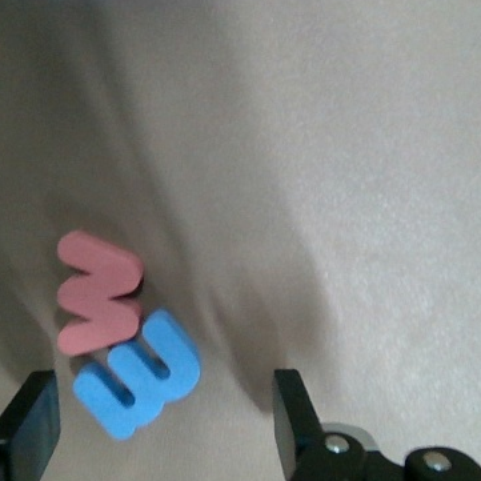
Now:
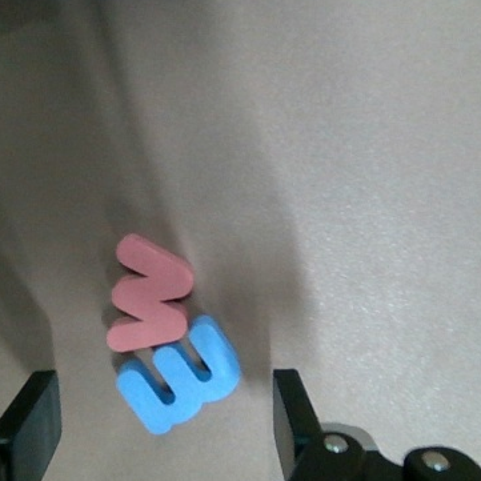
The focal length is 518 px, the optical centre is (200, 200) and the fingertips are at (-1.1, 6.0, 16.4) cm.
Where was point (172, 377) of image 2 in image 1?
[129, 378]
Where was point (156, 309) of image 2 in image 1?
[104, 307]
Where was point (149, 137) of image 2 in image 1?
[96, 133]
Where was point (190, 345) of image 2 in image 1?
[145, 343]
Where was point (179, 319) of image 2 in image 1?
[129, 316]
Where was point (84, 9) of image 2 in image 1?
[7, 3]
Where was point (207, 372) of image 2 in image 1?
[165, 370]
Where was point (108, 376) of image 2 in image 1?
[69, 380]
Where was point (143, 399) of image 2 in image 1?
[102, 402]
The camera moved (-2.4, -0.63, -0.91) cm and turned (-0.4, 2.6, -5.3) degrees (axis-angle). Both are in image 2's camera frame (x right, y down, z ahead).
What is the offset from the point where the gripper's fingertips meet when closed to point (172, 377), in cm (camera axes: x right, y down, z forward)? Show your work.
Same point in image 1: (129, 378)
Lens distortion: small
Without the rotation = (129, 378) rotated by (0.4, -2.6, 5.3) degrees = (89, 367)
Disparity in x = 89 − 172 = -83 px
Pixels from centre = 89 − 200 = -111 px
Depth = (focal length × move right − pixels from centre × move ahead) ÷ disparity = (518 × (-2.4) − (-111) × (-0.91)) ÷ (-83) = (-1243.2 − 101.01) ÷ (-83) = -1344.21 ÷ (-83) = 16.2 cm
Right of the camera = (x − centre x) × depth ÷ focal length = (172 − 200) × 16.2 ÷ 518 = -0.9 cm
Down from the camera = (y − centre y) × depth ÷ focal length = (377 − 200) × 16.2 ÷ 518 = 5.5 cm
Offset = (right, down, depth) − fingertips = (-0.9, 5.5, 16.2) − (-1.1, 6.0, 16.4) = (0.2, -0.5, -0.2) cm
Between the fingers? yes
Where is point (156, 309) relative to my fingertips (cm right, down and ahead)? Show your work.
Same point in image 1: (104, 307)
Lens distortion: small
Without the rotation = (104, 307) rotated by (0.4, -2.6, 5.3) degrees = (70, 294)
Disparity in x = 70 − 156 = -86 px
Pixels from centre = 70 − 200 = -130 px
Depth = (focal length × move right − pixels from centre × move ahead) ÷ disparity = (518 × (-2.4) − (-130) × (-0.91)) ÷ (-86) = (-1243.2 − 118.3) ÷ (-86) = -1361.5 ÷ (-86) = 15.8 cm
Right of the camera = (x − centre x) × depth ÷ focal length = (156 − 200) × 15.8 ÷ 518 = -1.3 cm
Down from the camera = (y − centre y) × depth ÷ focal length = (309 − 200) × 15.8 ÷ 518 = 3.3 cm
Offset = (right, down, depth) − fingertips = (-1.3, 3.3, 15.8) − (-1.1, 6.0, 16.4) = (-0.2, -2.7, -0.6) cm
Between the fingers? no
